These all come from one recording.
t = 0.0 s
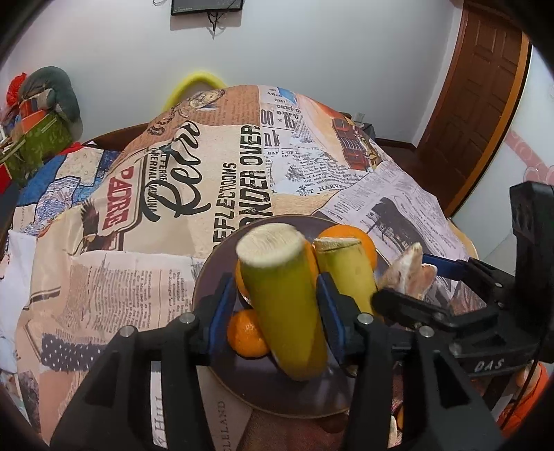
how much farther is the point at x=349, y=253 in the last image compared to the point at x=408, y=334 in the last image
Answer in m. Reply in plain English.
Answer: Estimated 0.070 meters.
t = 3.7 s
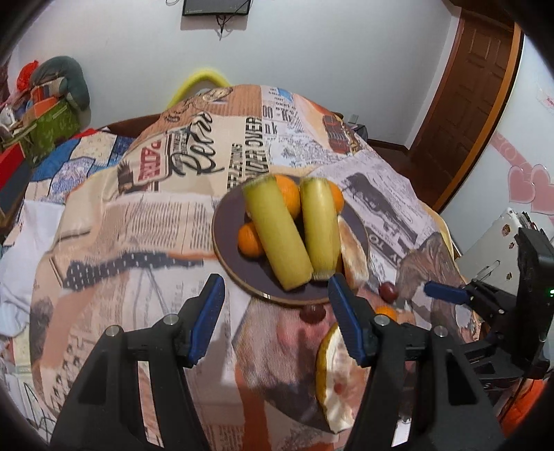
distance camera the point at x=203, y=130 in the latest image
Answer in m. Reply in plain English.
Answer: Depth: 0.438 meters.
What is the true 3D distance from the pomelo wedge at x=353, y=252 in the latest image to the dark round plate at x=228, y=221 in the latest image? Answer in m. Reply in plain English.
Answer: Looks like 0.144 meters.
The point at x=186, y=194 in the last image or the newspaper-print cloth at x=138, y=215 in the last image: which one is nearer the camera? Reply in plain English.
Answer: The newspaper-print cloth at x=138, y=215 in the last image.
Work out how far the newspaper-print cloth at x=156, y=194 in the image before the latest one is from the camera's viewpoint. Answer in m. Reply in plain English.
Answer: Somewhere near 0.255 meters.
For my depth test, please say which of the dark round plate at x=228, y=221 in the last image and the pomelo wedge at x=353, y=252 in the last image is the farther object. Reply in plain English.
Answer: The farther one is the dark round plate.
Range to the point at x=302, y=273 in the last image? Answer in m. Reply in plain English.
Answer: About 0.196 meters.
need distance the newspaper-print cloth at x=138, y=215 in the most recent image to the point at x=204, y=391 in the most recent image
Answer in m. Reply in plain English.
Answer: Close to 0.213 meters.
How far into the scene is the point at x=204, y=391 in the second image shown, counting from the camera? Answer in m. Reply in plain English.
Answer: It's about 0.127 meters away.
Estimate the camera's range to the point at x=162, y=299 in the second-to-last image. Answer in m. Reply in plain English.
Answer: It's about 0.161 meters away.
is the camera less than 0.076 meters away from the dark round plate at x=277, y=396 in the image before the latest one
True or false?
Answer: False
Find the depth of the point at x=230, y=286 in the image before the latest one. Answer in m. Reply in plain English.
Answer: I'd say 0.104 meters.
